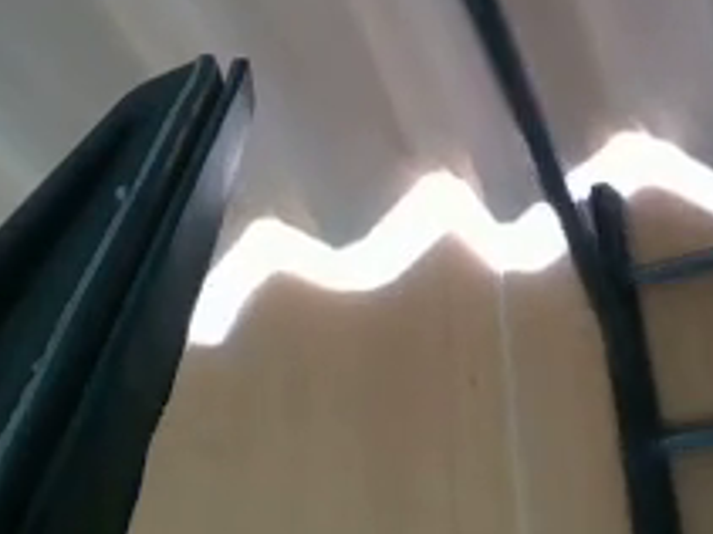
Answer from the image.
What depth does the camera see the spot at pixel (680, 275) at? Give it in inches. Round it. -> 37 in.
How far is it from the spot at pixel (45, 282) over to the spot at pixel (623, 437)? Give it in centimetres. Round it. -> 79 cm.
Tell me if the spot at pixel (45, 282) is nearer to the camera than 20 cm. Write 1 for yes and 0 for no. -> 1
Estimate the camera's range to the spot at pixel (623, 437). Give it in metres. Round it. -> 0.87 m.
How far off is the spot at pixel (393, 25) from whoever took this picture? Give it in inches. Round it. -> 31 in.
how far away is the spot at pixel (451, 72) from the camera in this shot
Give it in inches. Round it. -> 33 in.
